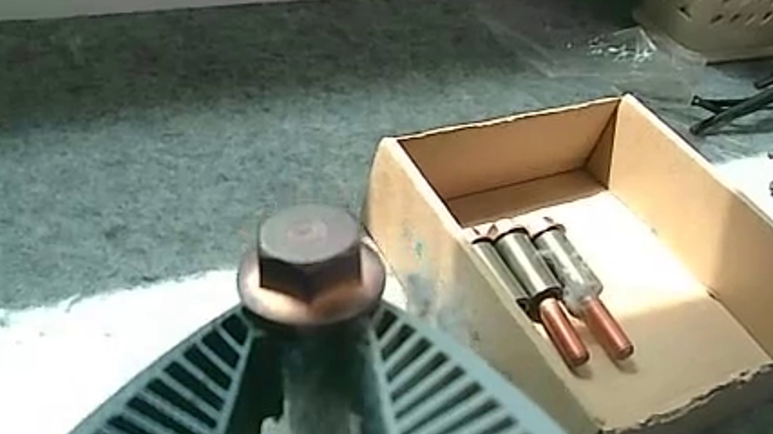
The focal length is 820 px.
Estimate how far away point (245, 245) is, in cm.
36.2
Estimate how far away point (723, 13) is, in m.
0.537
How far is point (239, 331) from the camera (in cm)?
12.0
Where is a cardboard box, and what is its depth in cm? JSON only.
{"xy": [730, 313], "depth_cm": 38.3}
